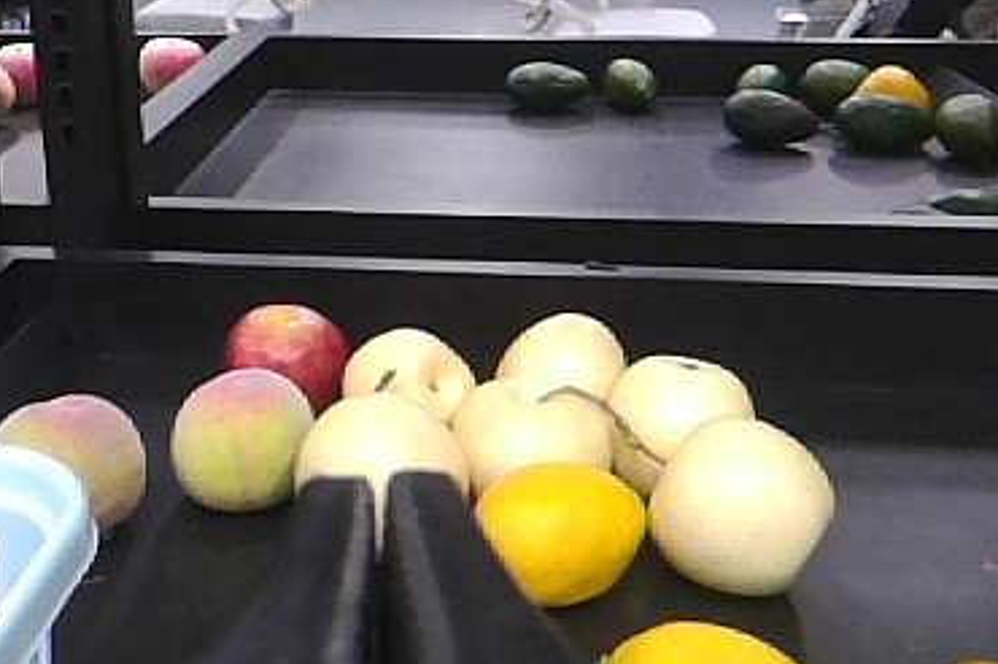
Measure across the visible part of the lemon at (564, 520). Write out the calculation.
True span ≈ 6.3 cm
Opposite edges: (529, 467), (608, 586)
Apparent span = √((608 - 529)² + (586 - 467)²) = 143 px
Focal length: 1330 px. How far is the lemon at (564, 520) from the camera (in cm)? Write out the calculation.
Depth = focal length × true span / apparent span = 1330 × 6.3 / 143 = 58.6 cm
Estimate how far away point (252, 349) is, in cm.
76.5
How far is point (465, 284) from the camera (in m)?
0.851
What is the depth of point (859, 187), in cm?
123.4
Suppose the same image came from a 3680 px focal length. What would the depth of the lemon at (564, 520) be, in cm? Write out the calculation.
Depth = focal length × true span / apparent span = 3680 × 6.3 / 143 = 162.1 cm
